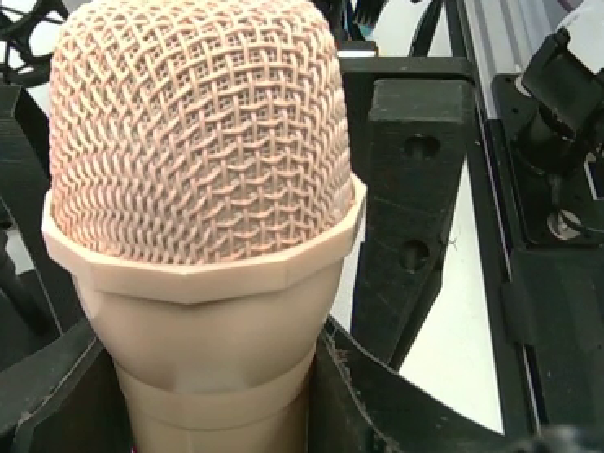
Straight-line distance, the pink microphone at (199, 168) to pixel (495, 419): 48.9 cm.
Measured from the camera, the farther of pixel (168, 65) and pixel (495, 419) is pixel (495, 419).
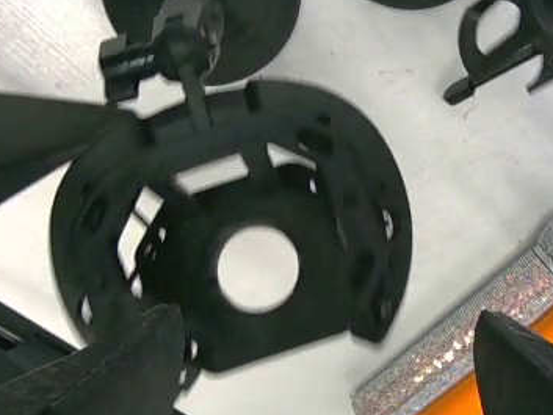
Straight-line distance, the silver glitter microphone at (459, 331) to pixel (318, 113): 32.2 cm.
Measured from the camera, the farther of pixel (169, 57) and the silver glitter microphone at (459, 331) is the silver glitter microphone at (459, 331).
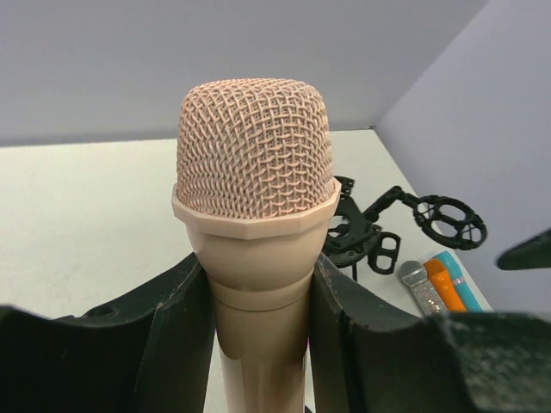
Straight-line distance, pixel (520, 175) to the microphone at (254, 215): 82.4 cm.
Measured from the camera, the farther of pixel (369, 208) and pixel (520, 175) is pixel (520, 175).
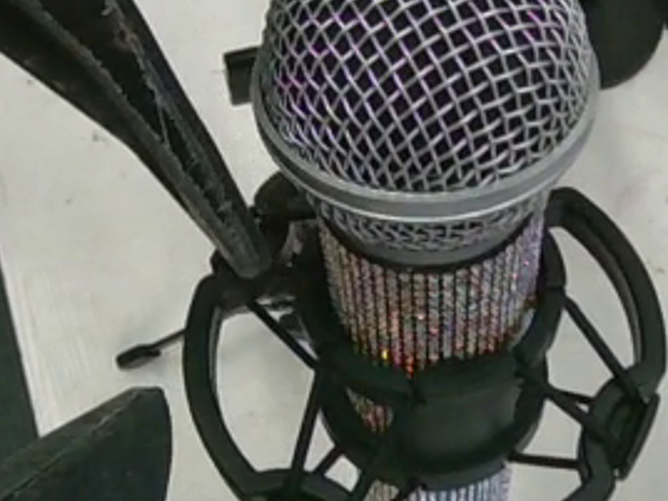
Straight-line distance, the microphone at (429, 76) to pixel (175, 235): 43.3 cm.
